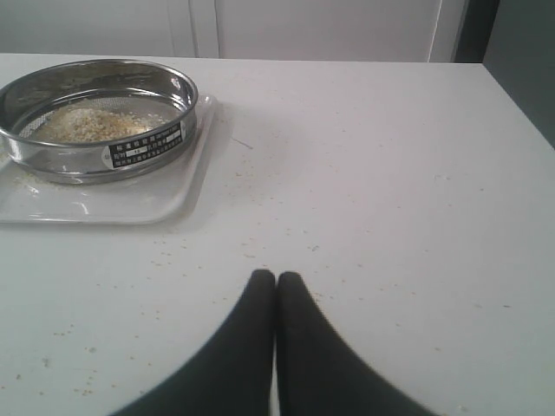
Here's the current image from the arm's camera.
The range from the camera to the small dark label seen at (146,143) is 415 mm.
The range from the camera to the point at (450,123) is 523 mm.
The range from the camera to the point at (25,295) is 323 mm.
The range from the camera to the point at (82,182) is 416 mm.
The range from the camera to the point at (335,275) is 333 mm.
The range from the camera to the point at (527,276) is 330 mm.
